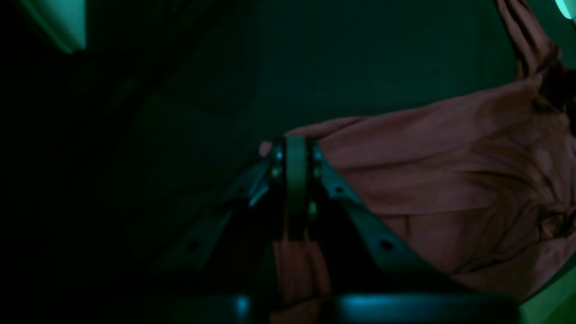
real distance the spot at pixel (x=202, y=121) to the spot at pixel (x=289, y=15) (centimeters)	17
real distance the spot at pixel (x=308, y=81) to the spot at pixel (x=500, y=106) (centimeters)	30
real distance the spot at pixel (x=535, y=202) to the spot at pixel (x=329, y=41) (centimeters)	38
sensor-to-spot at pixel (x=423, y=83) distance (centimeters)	33
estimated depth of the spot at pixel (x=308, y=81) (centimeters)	30
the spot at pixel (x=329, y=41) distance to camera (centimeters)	31
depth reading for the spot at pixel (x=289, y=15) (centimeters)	30
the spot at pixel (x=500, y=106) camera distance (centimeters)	37
